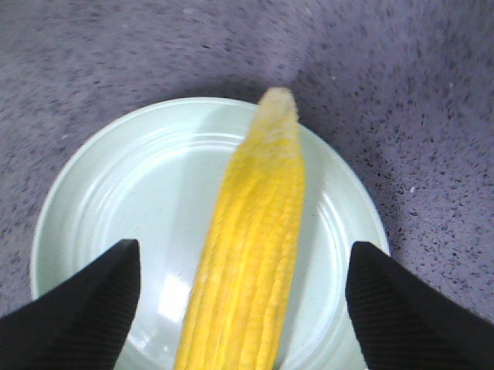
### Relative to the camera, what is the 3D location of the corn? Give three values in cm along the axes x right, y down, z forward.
[-0.3, 5.5, 16.8]

